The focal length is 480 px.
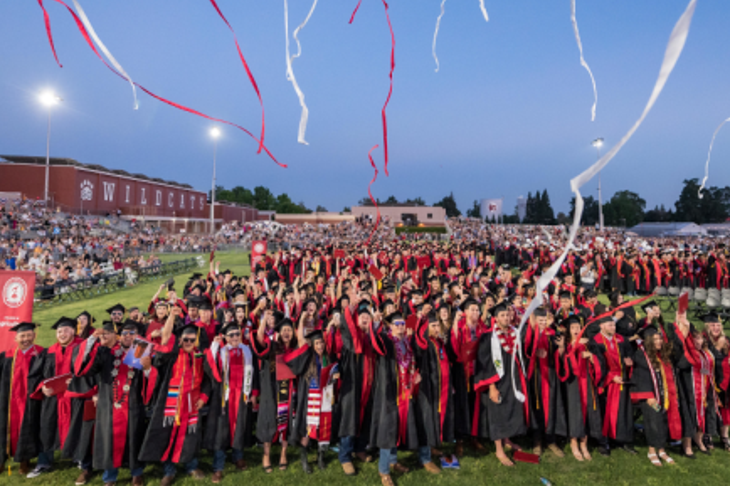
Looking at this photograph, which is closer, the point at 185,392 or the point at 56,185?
the point at 185,392

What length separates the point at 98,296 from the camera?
1877 centimetres

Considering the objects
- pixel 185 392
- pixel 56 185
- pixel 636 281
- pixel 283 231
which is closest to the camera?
pixel 185 392

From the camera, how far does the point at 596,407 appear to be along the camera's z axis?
237 inches

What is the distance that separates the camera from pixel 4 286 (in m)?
7.82

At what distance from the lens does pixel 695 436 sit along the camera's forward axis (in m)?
6.04

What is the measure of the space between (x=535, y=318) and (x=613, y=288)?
1352cm

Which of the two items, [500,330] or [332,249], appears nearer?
[500,330]

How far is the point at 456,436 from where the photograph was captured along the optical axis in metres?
6.49

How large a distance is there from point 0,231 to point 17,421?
26.1 m

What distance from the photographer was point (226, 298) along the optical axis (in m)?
9.93

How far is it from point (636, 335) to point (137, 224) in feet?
153

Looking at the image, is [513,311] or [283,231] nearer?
[513,311]

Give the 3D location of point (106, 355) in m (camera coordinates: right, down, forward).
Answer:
(-2.81, 1.21, 5.52)

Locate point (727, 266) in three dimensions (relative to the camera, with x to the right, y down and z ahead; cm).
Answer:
(1131, 71, 1475)

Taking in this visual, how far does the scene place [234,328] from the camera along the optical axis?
5777 millimetres

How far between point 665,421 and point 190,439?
18.2 ft

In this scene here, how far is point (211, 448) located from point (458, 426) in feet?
9.67

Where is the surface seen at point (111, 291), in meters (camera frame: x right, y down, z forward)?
(-10.27, 1.92, 20.33)

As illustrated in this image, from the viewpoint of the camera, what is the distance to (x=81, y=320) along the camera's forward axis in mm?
7199

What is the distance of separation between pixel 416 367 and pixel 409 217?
57.1 meters

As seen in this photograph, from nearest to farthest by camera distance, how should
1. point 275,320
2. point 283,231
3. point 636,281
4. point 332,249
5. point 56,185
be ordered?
point 275,320, point 636,281, point 332,249, point 56,185, point 283,231

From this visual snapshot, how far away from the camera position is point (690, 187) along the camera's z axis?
7228 centimetres
